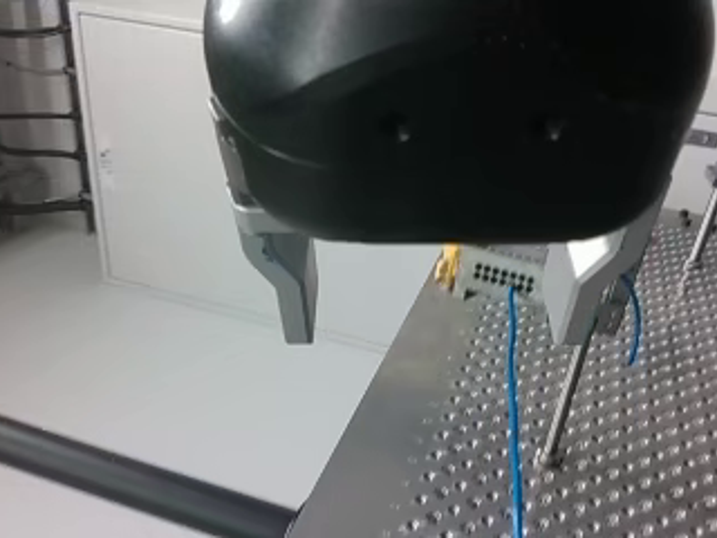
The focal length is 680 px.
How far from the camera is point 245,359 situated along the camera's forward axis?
160.8 cm

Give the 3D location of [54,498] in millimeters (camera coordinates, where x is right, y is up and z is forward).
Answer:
(-541, -410, 1230)

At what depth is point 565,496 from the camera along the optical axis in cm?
41.5

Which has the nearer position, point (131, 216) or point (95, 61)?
point (95, 61)

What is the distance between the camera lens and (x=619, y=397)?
19.86 inches

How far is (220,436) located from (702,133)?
108.0 cm

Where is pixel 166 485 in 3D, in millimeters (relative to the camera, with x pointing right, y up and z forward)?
(-121, -137, 433)

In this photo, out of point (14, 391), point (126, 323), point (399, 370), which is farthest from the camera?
point (126, 323)

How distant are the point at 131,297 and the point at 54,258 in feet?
0.991

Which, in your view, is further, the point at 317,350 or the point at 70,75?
the point at 70,75

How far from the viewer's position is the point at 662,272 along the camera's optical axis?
2.279 feet

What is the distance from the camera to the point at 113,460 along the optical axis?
0.445 m

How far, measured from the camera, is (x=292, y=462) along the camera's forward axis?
133.4cm

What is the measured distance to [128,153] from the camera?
1.631 meters

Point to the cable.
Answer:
(511, 404)

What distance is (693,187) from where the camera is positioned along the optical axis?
4.071 feet

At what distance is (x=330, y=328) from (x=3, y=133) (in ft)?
3.591

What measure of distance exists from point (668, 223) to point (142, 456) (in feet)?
3.375
